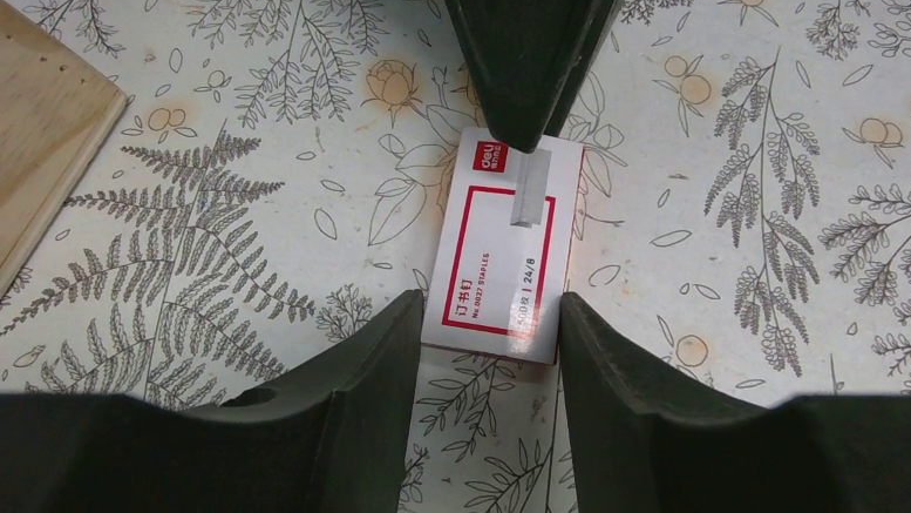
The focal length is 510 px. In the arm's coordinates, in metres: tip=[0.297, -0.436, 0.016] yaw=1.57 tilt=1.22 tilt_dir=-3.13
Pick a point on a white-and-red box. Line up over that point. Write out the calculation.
White-and-red box: pixel (498, 277)
Going straight down, the gripper lands at: (492, 300)
Gap right in the image ≈ 0.002 m
Gap up in the image ≈ 0.005 m
Image right, in the arm's axes = (cos(yaw), sin(yaw)) = (cos(1.57), sin(1.57)) = (0.001, 1.000)
Image up, in the arm's axes = (-sin(yaw), cos(yaw)) = (-1.000, 0.001)
Move = gap right × image right + gap up × image up = 0.002 × (0.001, 1.000) + 0.005 × (-1.000, 0.001) = (-0.005, 0.002) m
New position = tip + move = (0.297, -0.436) + (-0.005, 0.002) = (0.292, -0.434) m
Distance to move = √((-0.005)² + 0.002²) = 0.005 m
Already lined up (within 0.02 m)? 0.005 < 0.02, so yes
